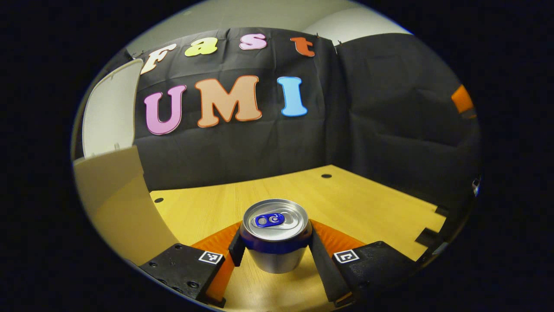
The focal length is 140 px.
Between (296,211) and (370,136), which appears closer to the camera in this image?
(296,211)

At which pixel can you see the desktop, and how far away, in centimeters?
(363,195), 43.9 centimeters

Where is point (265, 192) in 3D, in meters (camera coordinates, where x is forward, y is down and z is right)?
(0.567, 0.168, -0.046)

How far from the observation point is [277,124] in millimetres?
717

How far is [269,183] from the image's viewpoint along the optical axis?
66.4cm

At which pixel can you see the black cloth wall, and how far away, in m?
[390,121], 0.633 m

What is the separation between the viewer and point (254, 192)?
56.6cm

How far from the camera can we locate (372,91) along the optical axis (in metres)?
0.679

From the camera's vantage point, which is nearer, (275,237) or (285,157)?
(275,237)

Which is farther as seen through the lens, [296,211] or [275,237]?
[296,211]

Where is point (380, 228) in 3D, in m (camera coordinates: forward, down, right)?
(0.243, 0.218, 0.281)

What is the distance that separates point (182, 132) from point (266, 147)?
478 millimetres

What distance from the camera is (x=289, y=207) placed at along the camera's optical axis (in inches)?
4.89

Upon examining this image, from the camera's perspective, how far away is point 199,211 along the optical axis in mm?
410

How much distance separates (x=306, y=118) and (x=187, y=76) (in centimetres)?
77.9

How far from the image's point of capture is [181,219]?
349mm

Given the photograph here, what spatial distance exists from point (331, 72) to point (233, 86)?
656 millimetres

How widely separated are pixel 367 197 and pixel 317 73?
87.1 centimetres

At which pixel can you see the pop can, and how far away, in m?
(275, 234), 0.095 m

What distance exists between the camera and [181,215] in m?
0.369

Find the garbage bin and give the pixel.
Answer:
(117, 203)
